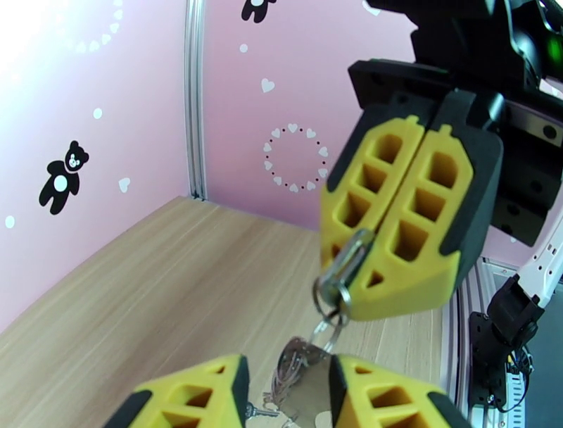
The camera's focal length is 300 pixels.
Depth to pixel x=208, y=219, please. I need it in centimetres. Approximately 69.0 centimetres.
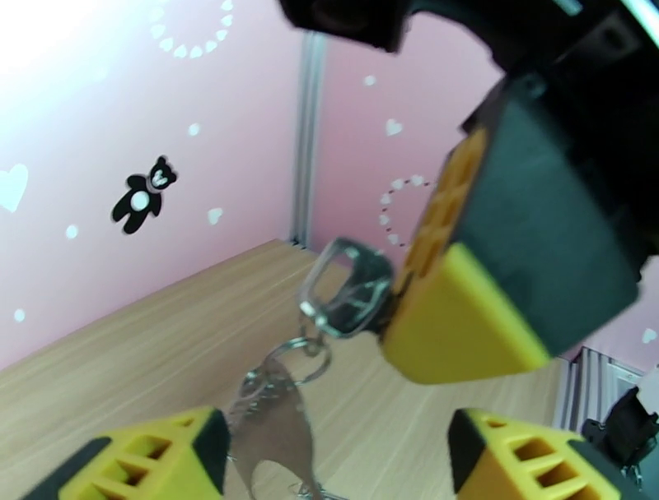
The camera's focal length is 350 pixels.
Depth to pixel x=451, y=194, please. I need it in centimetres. Approximately 8.3 centimetres.
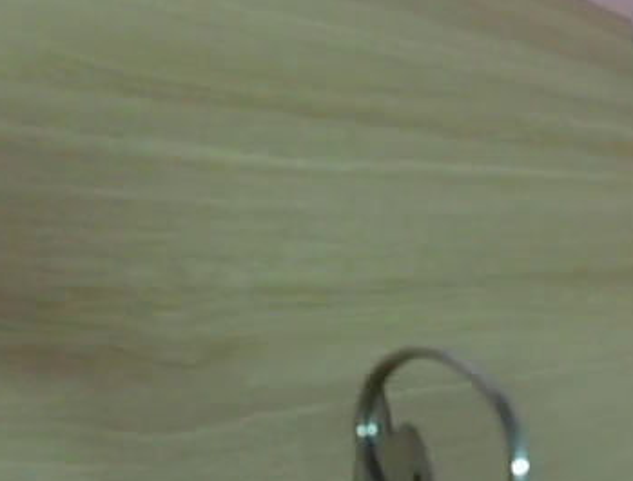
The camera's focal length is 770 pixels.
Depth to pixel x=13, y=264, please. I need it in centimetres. Approximately 26.2 centimetres.
